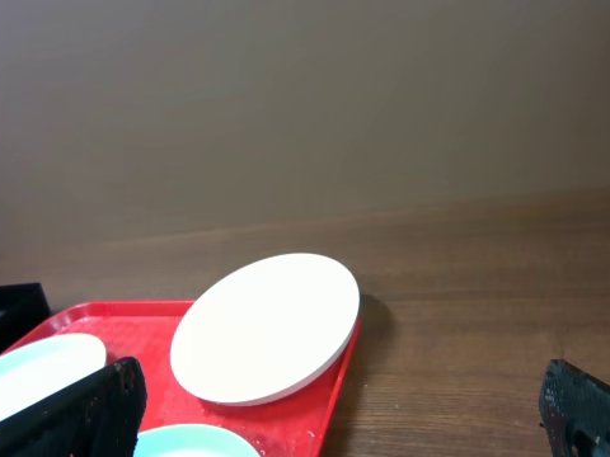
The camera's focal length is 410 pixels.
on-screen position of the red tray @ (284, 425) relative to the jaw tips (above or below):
below
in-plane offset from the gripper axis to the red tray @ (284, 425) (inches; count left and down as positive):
[2, 8]
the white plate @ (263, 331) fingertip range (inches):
13
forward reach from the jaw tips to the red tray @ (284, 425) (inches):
6
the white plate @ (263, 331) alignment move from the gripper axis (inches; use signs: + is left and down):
[3, 8]
